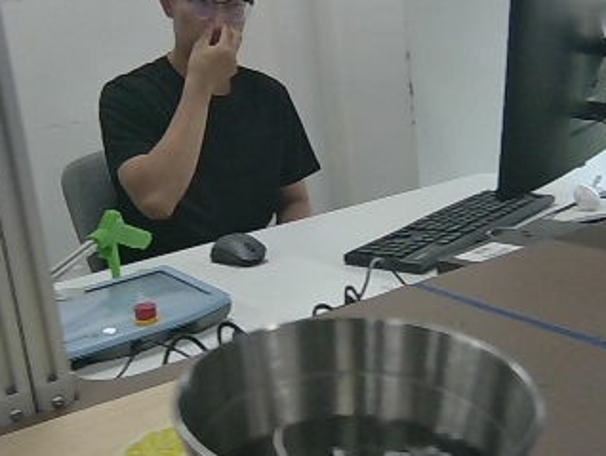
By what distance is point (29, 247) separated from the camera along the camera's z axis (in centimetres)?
64.8

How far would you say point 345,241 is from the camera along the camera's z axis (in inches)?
57.94

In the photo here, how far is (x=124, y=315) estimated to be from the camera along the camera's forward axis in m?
1.11

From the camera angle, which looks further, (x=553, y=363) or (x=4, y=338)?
(x=553, y=363)

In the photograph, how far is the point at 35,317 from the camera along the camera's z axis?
656 mm

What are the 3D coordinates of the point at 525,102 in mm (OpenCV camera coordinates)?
(259, -147, 1041)

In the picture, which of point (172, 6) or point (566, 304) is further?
point (172, 6)

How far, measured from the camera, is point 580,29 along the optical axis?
1140 millimetres

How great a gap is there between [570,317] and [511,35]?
0.38 metres

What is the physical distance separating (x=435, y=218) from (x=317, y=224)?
9.06 inches

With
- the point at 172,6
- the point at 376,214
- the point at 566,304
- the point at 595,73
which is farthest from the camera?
the point at 172,6

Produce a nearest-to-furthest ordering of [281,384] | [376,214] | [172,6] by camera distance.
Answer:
[281,384] → [376,214] → [172,6]

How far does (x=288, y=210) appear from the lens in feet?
6.55

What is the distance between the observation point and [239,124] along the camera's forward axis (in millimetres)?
1872

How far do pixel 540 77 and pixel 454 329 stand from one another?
16.49 inches

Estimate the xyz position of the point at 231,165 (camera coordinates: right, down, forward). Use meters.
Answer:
(-0.151, -0.132, 1.859)

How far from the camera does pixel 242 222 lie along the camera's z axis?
6.170 feet

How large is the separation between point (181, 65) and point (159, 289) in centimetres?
75.8

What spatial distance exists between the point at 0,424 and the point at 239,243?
2.579ft

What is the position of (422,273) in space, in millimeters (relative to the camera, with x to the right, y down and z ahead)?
(168, 65, 1259)

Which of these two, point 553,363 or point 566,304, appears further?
point 566,304

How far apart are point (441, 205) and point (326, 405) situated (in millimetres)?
1514

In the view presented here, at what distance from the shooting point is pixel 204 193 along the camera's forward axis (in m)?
1.83
